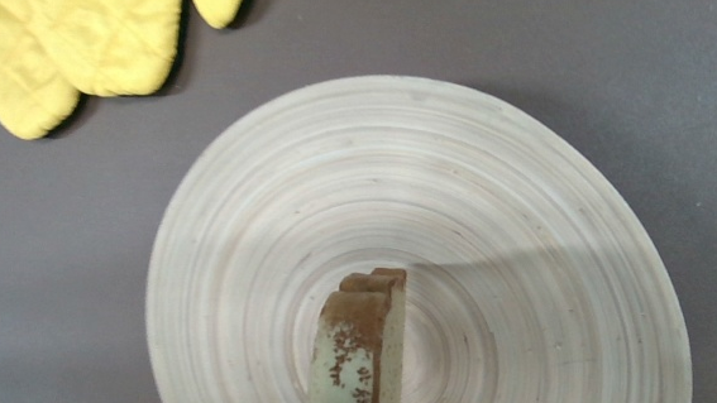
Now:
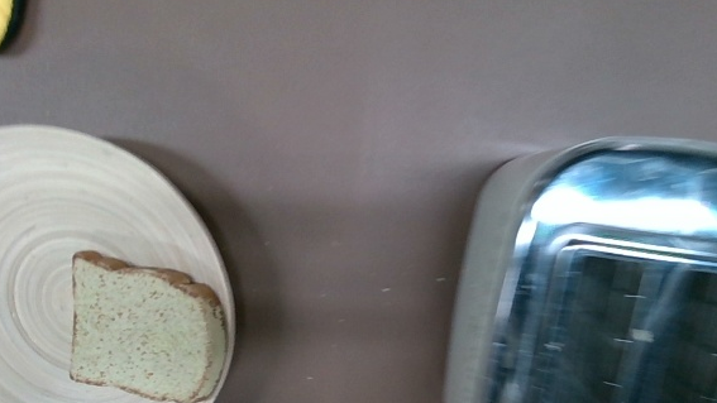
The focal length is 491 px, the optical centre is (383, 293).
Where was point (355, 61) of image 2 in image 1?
out of view
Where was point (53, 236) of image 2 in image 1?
[336, 263]
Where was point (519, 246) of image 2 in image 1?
out of view
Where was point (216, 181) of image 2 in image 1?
[584, 114]
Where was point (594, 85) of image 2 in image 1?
out of view
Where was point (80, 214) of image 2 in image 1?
[372, 220]
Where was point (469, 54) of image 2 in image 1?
out of view
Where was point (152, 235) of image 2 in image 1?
[494, 228]
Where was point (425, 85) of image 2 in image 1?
out of view
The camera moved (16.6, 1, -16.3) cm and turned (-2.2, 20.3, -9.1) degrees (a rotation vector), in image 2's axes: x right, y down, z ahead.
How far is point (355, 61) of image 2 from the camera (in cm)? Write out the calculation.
Same point in image 1: out of view, so can't triangulate
Depth by eye: about 38.9 cm
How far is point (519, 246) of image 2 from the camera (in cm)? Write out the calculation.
Same point in image 1: out of view, so can't triangulate
Depth by eye: about 24.0 cm
